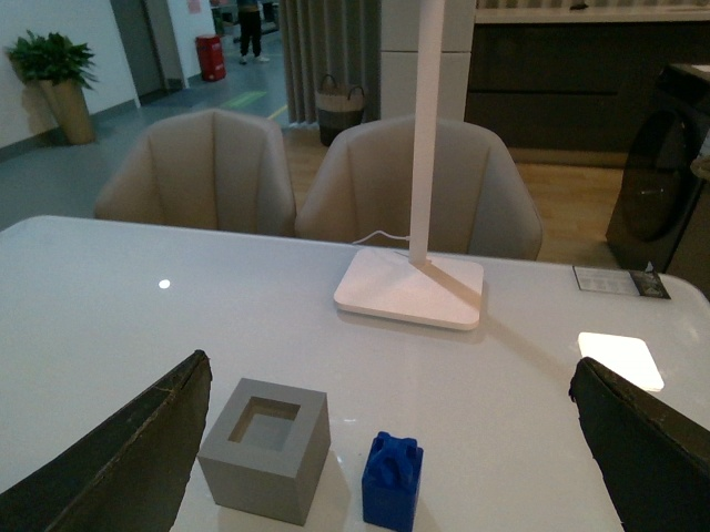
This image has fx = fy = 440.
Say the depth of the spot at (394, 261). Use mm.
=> 737
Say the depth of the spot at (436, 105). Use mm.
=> 579
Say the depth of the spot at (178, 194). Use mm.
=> 1029
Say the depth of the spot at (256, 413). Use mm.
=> 420
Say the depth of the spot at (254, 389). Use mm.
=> 432
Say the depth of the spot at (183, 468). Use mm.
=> 87
